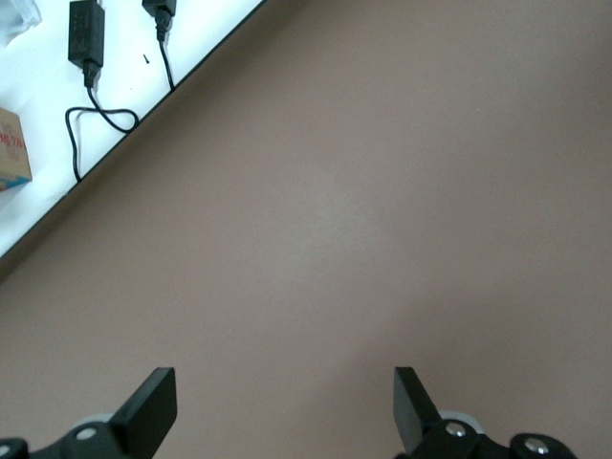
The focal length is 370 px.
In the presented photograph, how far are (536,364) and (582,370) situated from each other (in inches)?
2.12

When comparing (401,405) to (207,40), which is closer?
(401,405)

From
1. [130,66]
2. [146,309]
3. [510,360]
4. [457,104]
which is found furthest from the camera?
[130,66]

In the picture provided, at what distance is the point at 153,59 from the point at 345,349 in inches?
21.92

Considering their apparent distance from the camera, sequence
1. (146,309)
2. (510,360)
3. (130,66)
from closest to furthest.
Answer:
(510,360)
(146,309)
(130,66)

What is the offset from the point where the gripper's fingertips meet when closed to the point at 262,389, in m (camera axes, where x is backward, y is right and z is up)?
(-0.369, -0.057, -0.163)

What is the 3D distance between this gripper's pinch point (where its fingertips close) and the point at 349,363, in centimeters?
37.9

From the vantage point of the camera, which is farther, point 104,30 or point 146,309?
point 104,30

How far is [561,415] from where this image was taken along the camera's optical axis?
468 millimetres

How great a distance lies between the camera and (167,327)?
0.566 m

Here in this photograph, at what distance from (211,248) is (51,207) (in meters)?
0.291

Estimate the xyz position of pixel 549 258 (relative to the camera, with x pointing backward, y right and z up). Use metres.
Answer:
(-0.489, 0.320, -0.033)

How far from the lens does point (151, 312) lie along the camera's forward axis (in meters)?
0.573

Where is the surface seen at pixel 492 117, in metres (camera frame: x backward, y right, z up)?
(-0.520, 0.260, 0.165)

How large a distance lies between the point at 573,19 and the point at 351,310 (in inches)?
20.17

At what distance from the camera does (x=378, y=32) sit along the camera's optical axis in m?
0.560

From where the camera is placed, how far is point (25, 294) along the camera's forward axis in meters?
0.612

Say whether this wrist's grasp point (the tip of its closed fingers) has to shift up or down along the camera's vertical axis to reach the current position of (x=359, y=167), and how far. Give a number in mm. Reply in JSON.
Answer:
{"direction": "up", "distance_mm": 159}

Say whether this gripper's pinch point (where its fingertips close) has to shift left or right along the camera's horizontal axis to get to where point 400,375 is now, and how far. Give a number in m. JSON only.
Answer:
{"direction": "right", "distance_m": 0.045}

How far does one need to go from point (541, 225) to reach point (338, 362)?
0.335 meters

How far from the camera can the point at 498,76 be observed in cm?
52.4

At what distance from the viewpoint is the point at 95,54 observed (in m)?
0.609

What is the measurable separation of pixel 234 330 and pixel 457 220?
0.357 metres

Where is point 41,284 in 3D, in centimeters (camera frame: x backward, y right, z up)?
(-60.9, -44.3, -8.4)

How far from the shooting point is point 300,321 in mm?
534

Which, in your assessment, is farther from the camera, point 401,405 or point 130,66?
point 130,66

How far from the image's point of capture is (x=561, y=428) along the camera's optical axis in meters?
0.467
